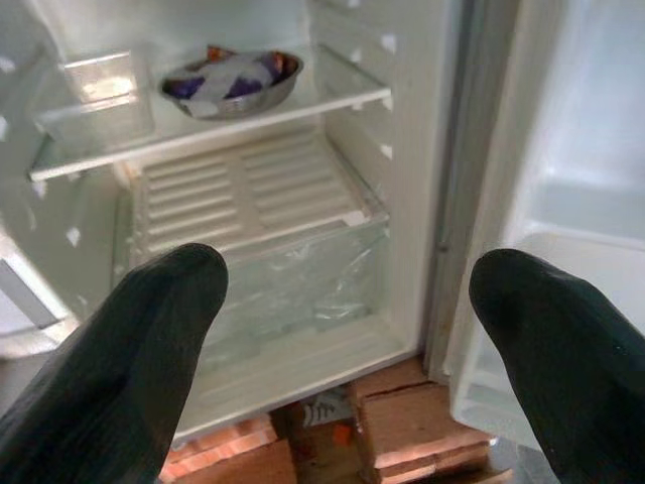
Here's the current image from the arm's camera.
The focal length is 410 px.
What distance is the spot at (415, 395) from the camera at? A rough figure will do. Tell me briefly.
The camera is 69 centimeters from the spot at (415, 395).

Find the real distance, not the image one, between the spot at (509, 278) and the spot at (363, 405). A rough figure will do. Tell me briefly.
Close to 65 centimeters.

Camera-wise, the spot at (85, 240) or the spot at (363, 405), which is closer? Tell me briefly.
Should be the spot at (85, 240).

